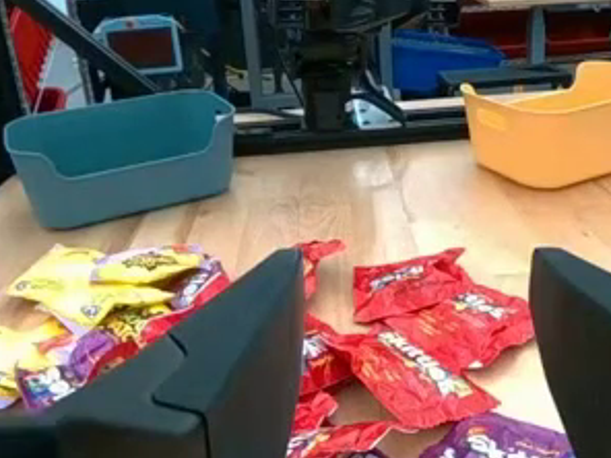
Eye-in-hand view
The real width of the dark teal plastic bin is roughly 18.4 cm.
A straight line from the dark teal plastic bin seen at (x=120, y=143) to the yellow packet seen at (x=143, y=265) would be 25.4 cm long.
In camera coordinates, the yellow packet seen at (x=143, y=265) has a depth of 47.5 cm.
